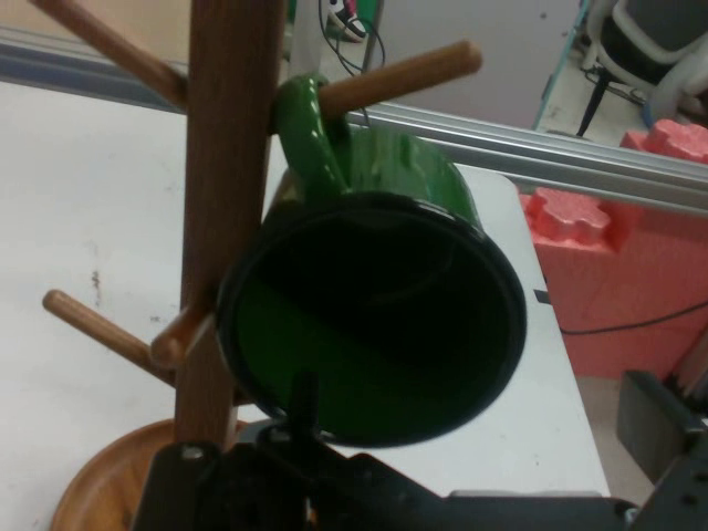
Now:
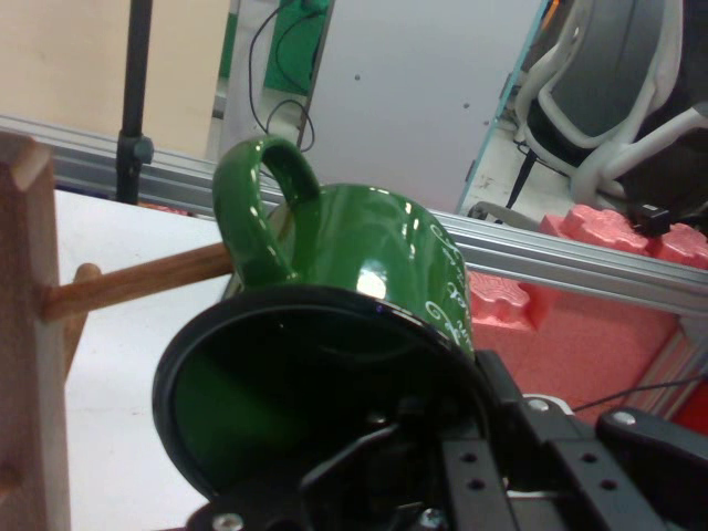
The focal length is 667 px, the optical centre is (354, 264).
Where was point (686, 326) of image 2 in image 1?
out of view
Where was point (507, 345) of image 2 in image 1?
[586, 270]
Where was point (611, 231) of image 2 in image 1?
[698, 145]
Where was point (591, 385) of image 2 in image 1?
[674, 309]
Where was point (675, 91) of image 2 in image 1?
out of view
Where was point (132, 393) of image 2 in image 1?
hidden
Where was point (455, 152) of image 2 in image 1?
[530, 68]
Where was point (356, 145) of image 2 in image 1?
hidden
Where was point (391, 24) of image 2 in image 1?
out of view
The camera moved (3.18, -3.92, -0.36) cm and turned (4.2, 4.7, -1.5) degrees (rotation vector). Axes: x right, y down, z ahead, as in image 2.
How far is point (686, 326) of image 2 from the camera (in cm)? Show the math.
Match in image 1: out of view, so can't triangulate
Estimated depth ≈ 113.4 cm
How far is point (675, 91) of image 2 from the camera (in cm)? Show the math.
Match in image 1: out of view, so can't triangulate
Estimated depth ≈ 137.7 cm
